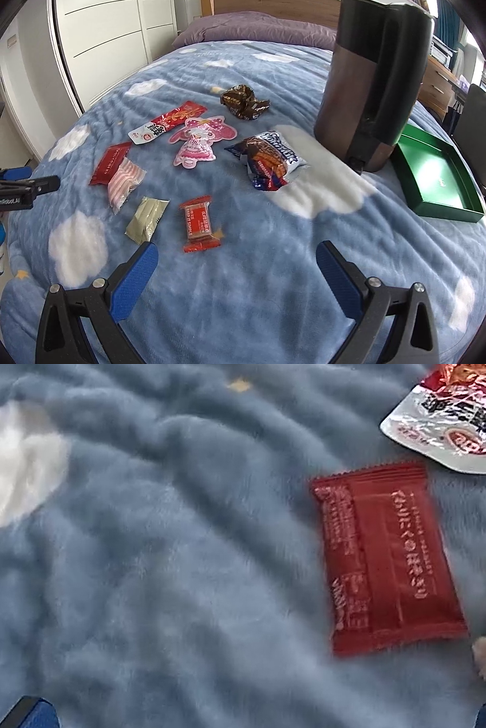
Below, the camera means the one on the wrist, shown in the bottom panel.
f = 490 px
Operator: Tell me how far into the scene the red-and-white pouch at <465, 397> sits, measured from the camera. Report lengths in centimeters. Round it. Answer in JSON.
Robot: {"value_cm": 24}
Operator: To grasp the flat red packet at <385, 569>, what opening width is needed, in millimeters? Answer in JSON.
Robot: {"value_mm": 52}
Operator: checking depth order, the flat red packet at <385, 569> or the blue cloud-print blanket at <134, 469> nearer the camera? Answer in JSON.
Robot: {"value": "flat red packet"}
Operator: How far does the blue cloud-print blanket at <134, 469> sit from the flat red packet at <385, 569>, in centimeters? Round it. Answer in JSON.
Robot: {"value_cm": 14}
